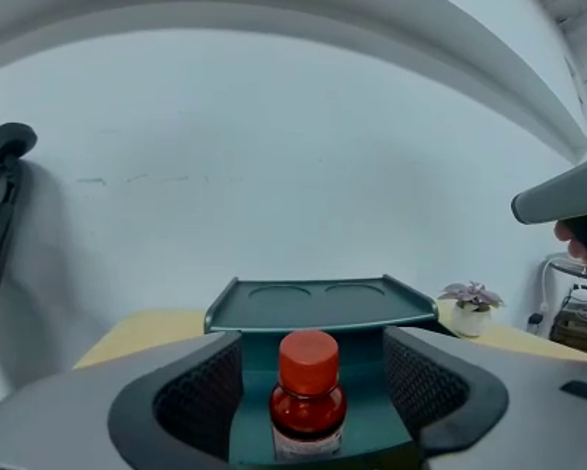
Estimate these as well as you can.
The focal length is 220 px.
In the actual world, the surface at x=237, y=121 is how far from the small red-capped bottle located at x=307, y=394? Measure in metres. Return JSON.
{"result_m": 0.439}

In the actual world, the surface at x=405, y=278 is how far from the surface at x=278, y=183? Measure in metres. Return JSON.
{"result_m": 0.375}

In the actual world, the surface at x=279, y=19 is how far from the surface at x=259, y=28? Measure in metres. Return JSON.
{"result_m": 0.061}

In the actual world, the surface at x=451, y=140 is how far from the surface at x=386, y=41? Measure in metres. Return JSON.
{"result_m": 0.347}

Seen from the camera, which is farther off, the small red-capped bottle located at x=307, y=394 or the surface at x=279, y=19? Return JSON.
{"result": "surface at x=279, y=19"}

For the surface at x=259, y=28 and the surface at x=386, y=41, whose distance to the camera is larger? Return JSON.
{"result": "surface at x=386, y=41"}

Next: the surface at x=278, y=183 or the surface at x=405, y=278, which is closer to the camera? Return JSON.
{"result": "surface at x=278, y=183"}

